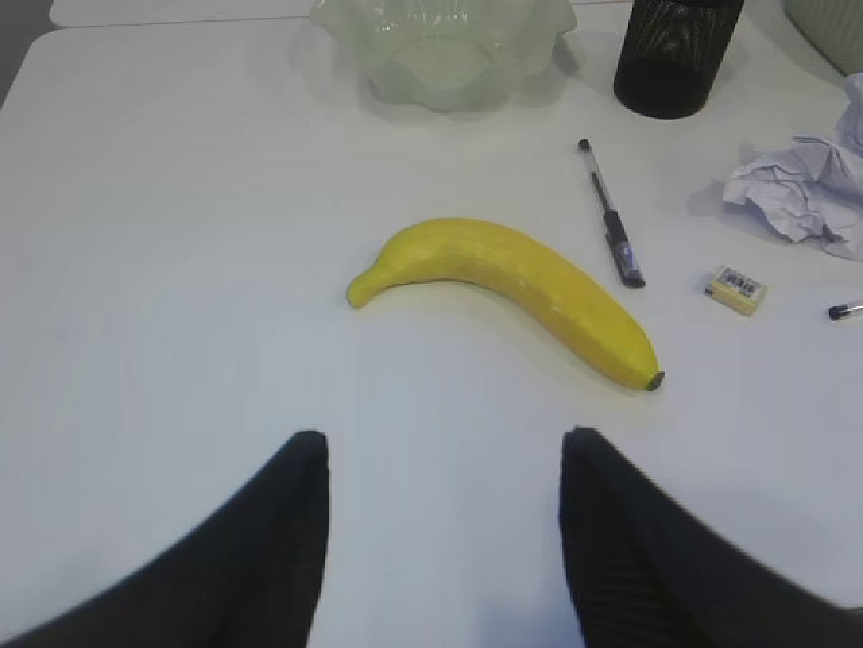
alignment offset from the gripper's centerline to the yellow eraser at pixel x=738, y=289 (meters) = right by 0.192 and down by 0.073
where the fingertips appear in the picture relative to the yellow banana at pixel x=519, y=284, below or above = below
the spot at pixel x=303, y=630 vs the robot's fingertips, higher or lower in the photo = lower
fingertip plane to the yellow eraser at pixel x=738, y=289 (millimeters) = 302
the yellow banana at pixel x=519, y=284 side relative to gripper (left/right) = right
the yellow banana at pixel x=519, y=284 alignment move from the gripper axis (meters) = right by 0.050 and down by 0.063
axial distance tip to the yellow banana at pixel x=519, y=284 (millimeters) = 284
